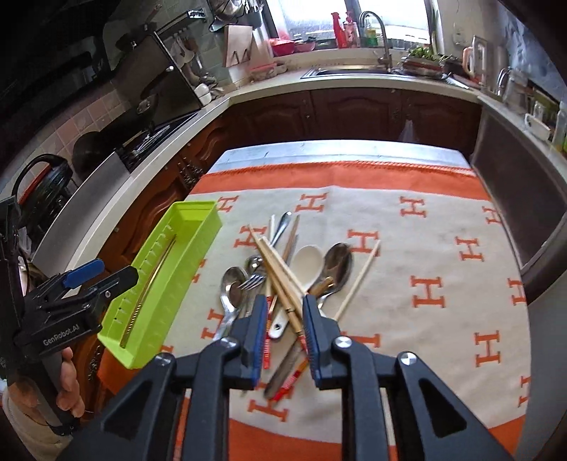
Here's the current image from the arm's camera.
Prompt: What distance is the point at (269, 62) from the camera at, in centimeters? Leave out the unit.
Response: 97.6

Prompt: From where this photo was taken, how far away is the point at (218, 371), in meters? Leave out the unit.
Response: 0.062

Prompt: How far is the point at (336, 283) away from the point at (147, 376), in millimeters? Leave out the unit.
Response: 224

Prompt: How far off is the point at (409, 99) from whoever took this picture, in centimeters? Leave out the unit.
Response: 59.5

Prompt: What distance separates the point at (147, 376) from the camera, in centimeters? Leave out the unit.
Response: 5.5

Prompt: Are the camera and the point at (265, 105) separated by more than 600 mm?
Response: Yes

